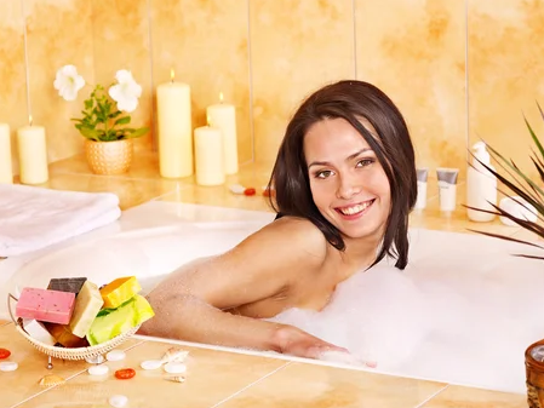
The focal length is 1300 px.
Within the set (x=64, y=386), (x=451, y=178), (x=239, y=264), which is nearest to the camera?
(x=64, y=386)

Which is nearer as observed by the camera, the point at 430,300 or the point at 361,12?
the point at 430,300

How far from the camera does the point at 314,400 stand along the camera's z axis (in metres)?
1.94

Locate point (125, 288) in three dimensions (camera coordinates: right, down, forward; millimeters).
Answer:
(-231, 134, 2058)

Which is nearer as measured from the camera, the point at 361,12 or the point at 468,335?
the point at 468,335

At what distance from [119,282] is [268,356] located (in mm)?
271

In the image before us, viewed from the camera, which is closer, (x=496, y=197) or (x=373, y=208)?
(x=373, y=208)

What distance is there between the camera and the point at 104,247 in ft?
9.59

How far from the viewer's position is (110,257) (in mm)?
2896

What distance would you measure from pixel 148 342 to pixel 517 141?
132 centimetres

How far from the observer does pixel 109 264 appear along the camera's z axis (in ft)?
9.44

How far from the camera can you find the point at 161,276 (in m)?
2.94

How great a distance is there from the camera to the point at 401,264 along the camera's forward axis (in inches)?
107

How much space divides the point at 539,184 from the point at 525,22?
16.6 inches

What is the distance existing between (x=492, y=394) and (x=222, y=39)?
1.83 metres

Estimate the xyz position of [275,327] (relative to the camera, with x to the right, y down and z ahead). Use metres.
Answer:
(0.01, 0.22, 2.37)

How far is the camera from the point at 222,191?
334 cm

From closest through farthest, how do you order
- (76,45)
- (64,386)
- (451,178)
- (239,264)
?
(64,386)
(239,264)
(451,178)
(76,45)

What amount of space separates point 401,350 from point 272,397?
2.33ft

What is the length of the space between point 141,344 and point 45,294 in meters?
0.21

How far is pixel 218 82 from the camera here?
3.58 metres

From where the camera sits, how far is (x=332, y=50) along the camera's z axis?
338cm

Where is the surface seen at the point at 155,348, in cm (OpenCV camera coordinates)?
(-19, 24, 218)
